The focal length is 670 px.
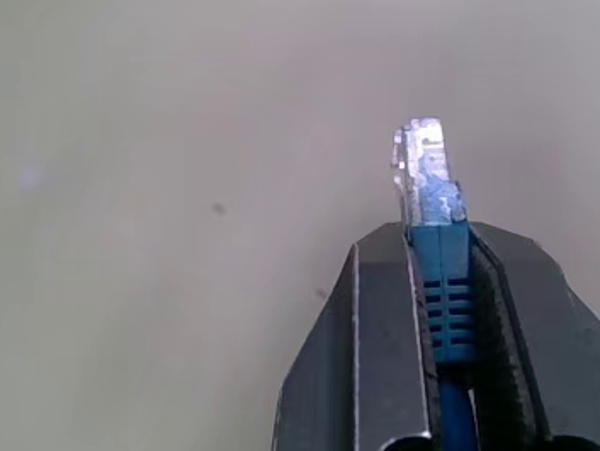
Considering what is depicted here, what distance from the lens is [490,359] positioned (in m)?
0.072

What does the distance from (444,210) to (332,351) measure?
0.033 metres

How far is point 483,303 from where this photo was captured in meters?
0.077

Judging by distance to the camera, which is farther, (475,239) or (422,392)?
(475,239)

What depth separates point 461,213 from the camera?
0.091 metres

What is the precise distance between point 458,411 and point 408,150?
0.144 feet

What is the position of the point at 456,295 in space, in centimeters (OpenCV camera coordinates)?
(1.9, 0.9, 8.3)

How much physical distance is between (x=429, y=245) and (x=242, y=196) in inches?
1.84

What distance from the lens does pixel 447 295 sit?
8.2 cm

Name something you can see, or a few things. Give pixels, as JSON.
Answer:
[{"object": "blue Ethernet cable", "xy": [442, 305]}]

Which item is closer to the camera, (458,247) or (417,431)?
(417,431)

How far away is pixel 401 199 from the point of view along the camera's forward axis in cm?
9.8

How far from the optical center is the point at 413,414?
61 mm

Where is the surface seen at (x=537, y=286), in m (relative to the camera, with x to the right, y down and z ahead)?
(0.027, 0.007, 0.073)

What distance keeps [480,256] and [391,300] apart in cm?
1.6

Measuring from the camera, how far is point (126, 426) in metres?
0.107

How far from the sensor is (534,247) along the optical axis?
8.1 cm
